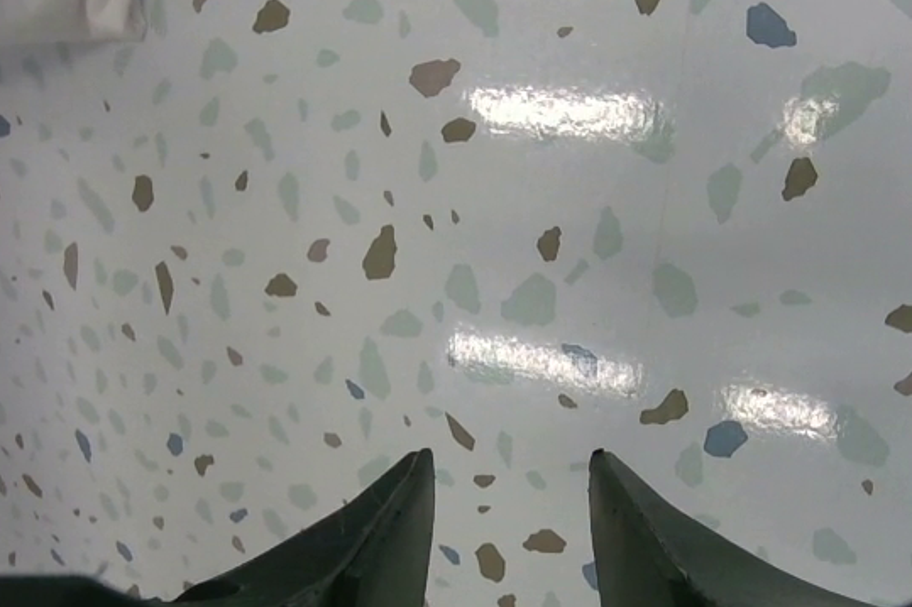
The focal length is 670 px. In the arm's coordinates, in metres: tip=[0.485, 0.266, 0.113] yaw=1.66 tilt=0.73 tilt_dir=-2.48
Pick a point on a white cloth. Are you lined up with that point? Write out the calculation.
White cloth: pixel (12, 2)
Spot straight below the gripper: (634, 362)
Offset right in the image ≈ -0.290 m
Offset up in the image ≈ 0.140 m
Image right, in the arm's axes = (cos(yaw), sin(yaw)) = (cos(1.66), sin(1.66)) = (-0.089, 0.996)
Image up, in the arm's axes = (-sin(yaw), cos(yaw)) = (-0.996, -0.089)
Move = offset right × image right + offset up × image up = -0.290 × (-0.089, 0.996) + 0.140 × (-0.996, -0.089) = (-0.114, -0.301) m
Goal = tip + move = (0.485, 0.266) + (-0.114, -0.301) = (0.371, -0.035) m
Distance to move = √((-0.114)² + (-0.301)²) = 0.322 m
Lined up (within 0.02 m)? 0.322 ≥ 0.02, so no
